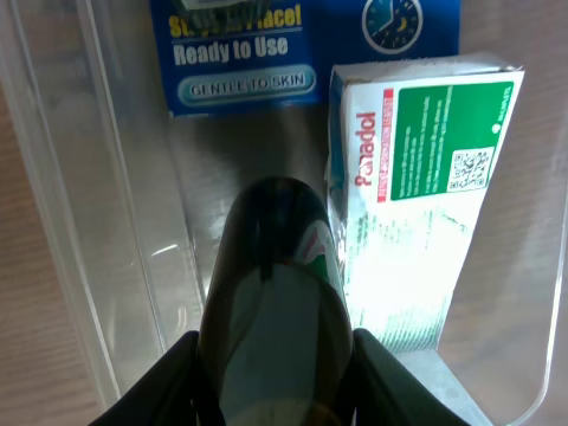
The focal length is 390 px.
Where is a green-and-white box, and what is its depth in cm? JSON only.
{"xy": [421, 111], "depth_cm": 10.9}
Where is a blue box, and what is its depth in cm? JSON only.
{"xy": [256, 65], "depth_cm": 12.5}
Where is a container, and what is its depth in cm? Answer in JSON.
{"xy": [140, 175], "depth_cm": 16.0}
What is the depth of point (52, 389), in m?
0.18
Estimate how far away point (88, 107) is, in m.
0.15
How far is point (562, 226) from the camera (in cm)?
19.3
